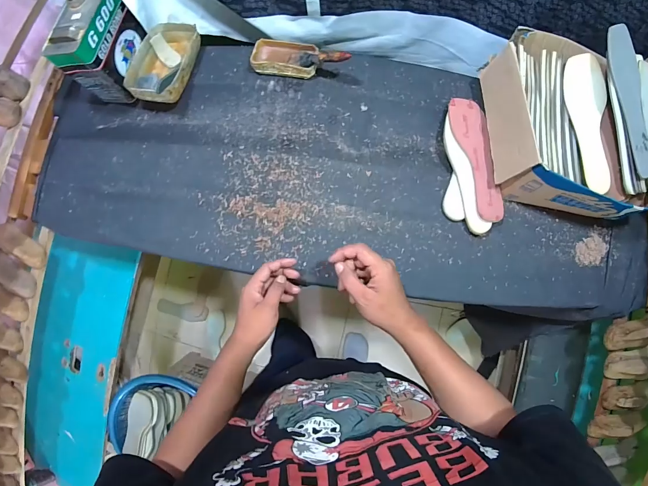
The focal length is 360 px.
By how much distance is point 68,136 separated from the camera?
668 mm

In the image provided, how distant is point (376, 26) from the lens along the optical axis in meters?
0.800

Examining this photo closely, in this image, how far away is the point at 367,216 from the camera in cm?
63.7

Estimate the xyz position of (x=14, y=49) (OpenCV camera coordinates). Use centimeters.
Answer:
(-73.3, -46.8, 52.4)

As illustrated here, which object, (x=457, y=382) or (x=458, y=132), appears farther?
(x=458, y=132)

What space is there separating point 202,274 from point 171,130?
887mm

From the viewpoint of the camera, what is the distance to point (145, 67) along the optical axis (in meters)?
0.641

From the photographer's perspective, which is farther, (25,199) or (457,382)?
(25,199)

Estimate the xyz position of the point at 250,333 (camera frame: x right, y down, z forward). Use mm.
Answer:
(-103, 130, 496)

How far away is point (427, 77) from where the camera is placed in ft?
2.184

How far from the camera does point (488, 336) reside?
117.1 cm

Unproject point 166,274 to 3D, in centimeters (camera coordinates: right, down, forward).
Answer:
(-71.2, 15.1, 152.7)

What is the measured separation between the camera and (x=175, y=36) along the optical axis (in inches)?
25.66

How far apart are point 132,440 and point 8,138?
0.881 meters

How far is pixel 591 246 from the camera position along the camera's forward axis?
2.010 ft

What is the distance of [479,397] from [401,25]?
837 millimetres

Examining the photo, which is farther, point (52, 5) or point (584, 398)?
point (584, 398)

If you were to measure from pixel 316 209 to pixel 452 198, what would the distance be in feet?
0.820

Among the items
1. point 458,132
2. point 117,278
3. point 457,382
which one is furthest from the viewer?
point 117,278

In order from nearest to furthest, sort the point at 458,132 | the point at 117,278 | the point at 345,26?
the point at 458,132
the point at 345,26
the point at 117,278

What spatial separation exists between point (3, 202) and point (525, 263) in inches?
59.28

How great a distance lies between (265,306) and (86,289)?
0.703 meters

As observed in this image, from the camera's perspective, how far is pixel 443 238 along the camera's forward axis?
63.0 cm
